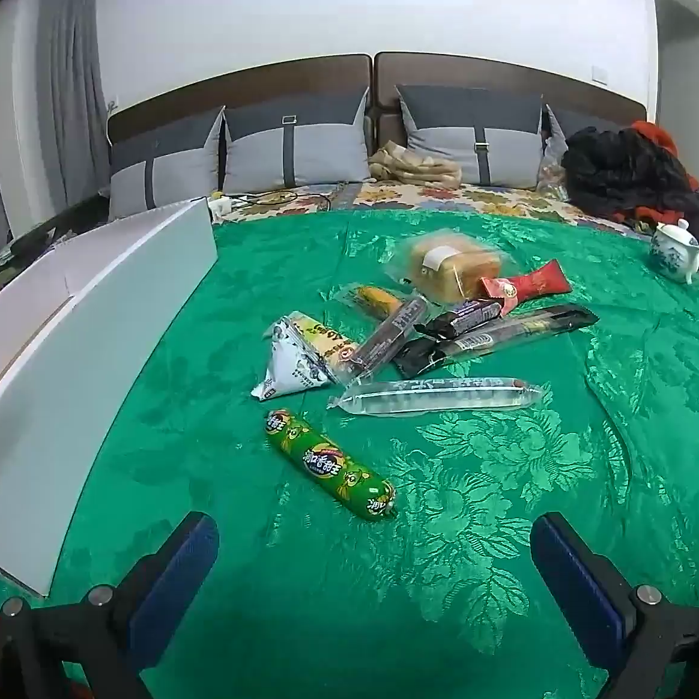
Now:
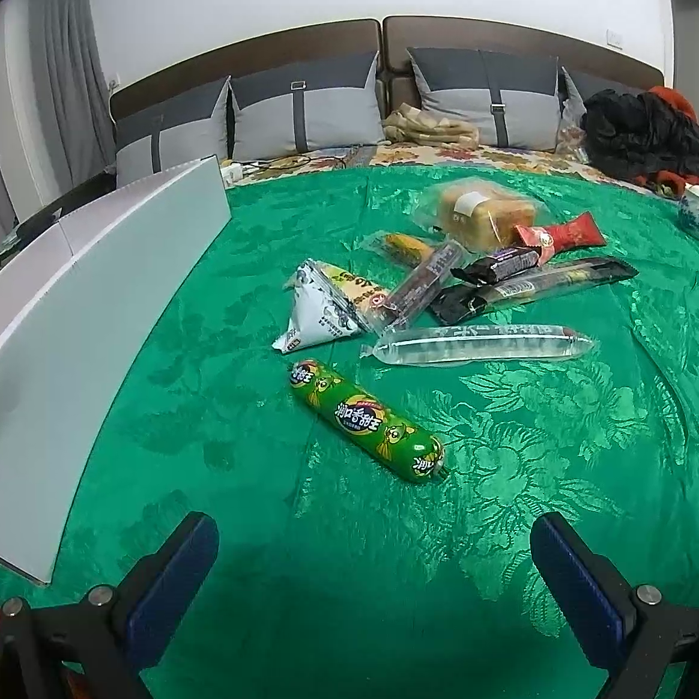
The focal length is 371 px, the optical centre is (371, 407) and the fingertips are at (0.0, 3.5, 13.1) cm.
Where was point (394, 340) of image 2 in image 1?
[358, 393]
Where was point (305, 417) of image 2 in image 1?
[277, 460]
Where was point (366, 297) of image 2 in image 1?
[336, 351]
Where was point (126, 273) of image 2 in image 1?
[120, 317]
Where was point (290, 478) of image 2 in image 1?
[263, 514]
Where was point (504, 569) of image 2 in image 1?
[445, 595]
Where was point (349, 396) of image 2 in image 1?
[315, 444]
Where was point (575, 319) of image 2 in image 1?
[529, 370]
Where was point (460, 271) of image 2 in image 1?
[422, 326]
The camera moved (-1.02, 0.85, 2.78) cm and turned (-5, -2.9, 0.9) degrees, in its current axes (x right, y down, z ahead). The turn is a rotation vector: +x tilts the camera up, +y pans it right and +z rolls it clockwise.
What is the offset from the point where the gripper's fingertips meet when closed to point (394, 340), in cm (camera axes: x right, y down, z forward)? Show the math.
Match in image 1: (358, 393)
Lens distortion: small
Without the rotation = (358, 393) rotated by (5, 2.9, -0.9) degrees = (376, 360)
Shift in y = 360 - 340 = 20 px
Pixels from centre = 360 - 407 = -47 px
Depth = (focal length * move down - pixels from centre * move ahead) / shift = (371 * 0.85 - (-47) * 2.78) / 20 = (315.35 - (-130.66)) / 20 = 446.01 / 20 = 22.3 cm
Right of the camera = (x - centre x) * depth / focal length = (394 - 371) * 22.3 / 371 = 1.4 cm
Down from the camera = (y - centre y) * depth / focal length = (340 - 407) * 22.3 / 371 = -4.0 cm
Offset = (right, down, depth) - fingertips = (1.4, -4.0, 22.3) - (0.0, 3.5, 13.1) = (1.4, -7.5, 9.2) cm
Between the fingers? no
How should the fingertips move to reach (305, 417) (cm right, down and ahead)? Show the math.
Match in image 1: (277, 460)
Lens distortion: too large to triangulate
Estimated depth ~ 19.9 cm
Right of the camera = (x - centre x) * depth / focal length = (305 - 371) * 19.9 / 371 = -3.5 cm
Down from the camera = (y - centre y) * depth / focal length = (417 - 407) * 19.9 / 371 = 0.5 cm
Offset = (right, down, depth) - fingertips = (-3.5, 0.5, 19.9) - (0.0, 3.5, 13.1) = (-3.5, -3.0, 6.8) cm
Between the fingers? no
